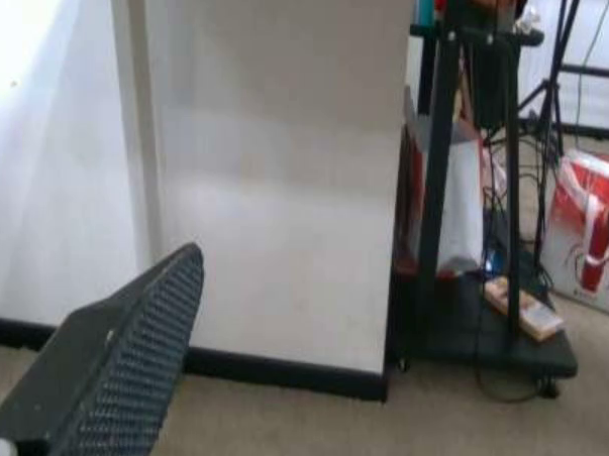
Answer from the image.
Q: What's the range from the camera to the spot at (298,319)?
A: I'd say 99.0cm.
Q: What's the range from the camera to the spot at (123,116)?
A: I'd say 80.5cm.
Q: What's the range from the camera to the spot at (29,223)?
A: I'd say 103.1cm.
